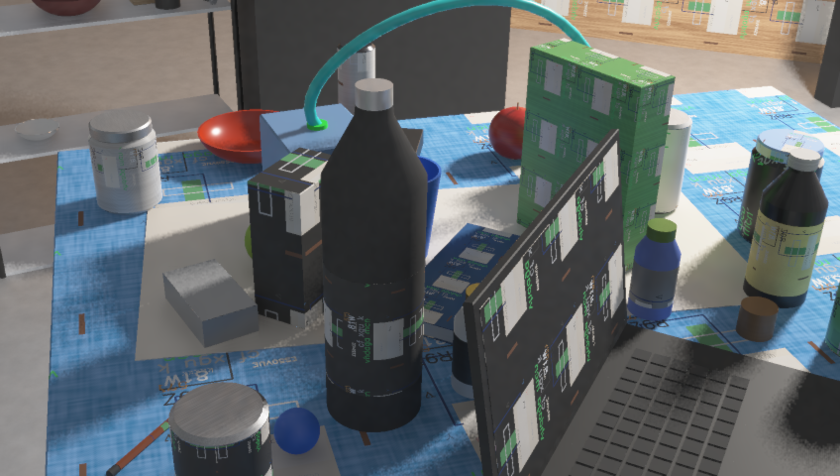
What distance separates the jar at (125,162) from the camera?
121.5 centimeters
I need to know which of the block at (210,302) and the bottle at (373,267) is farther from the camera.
the block
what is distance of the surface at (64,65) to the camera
385.1 centimeters
